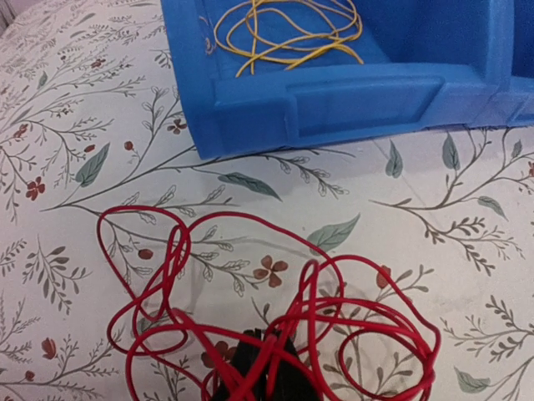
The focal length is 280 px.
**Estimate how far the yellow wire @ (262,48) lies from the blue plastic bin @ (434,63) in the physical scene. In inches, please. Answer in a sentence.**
As the crow flies, the blue plastic bin @ (434,63) to the yellow wire @ (262,48) is 4.6 inches.

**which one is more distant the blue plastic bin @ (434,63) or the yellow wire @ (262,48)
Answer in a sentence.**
Of the blue plastic bin @ (434,63) and the yellow wire @ (262,48), the one with the larger depth is the yellow wire.

